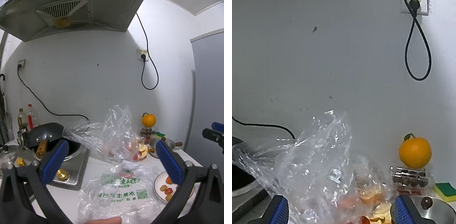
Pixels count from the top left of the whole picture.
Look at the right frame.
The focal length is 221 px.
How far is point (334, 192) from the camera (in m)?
0.50
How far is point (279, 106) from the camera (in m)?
0.78
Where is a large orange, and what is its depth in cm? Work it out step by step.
Pixel: (414, 152)
Edge pixels: (409, 168), (421, 137)
Size in pixels = √((421 - 409)² + (168 - 137)²) = 33 px
True size ≈ 9.3 cm
Distance = focal length × true size / size in pixels = 221 × 9.3 / 33 = 62.3 cm
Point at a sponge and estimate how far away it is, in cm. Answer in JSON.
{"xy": [447, 190], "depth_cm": 66.3}
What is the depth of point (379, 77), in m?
0.68
